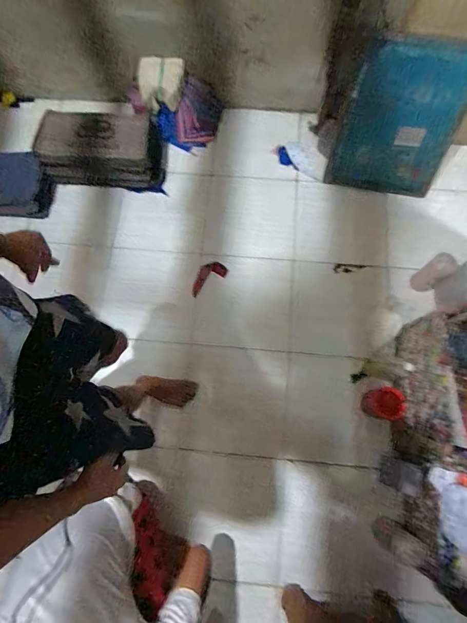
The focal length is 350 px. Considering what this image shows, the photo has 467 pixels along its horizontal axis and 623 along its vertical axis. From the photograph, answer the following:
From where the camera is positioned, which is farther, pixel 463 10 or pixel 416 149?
pixel 416 149

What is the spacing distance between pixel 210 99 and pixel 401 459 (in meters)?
1.714

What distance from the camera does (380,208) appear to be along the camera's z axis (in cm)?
160.1

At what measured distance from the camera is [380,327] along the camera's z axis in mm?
1396

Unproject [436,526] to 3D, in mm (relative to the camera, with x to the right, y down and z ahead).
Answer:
(606, 641, 1032)

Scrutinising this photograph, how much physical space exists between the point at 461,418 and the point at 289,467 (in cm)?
62.5

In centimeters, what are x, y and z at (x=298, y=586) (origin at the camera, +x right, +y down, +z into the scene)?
(21.9, 92.3, 116.2)

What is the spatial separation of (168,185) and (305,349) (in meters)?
0.980

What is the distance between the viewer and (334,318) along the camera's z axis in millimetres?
1451

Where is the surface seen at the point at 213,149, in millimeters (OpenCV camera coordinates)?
(-99, -792, 1695)

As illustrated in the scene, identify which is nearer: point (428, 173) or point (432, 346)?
point (432, 346)

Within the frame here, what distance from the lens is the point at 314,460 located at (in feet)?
4.263

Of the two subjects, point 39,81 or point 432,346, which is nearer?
point 432,346

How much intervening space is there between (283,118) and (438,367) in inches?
52.68

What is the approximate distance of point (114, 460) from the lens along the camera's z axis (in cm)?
67.7

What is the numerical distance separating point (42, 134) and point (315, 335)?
55.80 inches

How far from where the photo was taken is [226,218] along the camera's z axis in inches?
64.52

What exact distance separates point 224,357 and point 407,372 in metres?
0.676

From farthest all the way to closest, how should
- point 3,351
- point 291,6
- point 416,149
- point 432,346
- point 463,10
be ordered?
point 416,149 → point 291,6 → point 463,10 → point 432,346 → point 3,351

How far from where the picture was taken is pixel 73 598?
0.764 m

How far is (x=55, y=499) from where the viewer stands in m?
0.520

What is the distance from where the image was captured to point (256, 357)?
4.645ft

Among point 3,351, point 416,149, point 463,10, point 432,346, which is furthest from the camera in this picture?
point 416,149
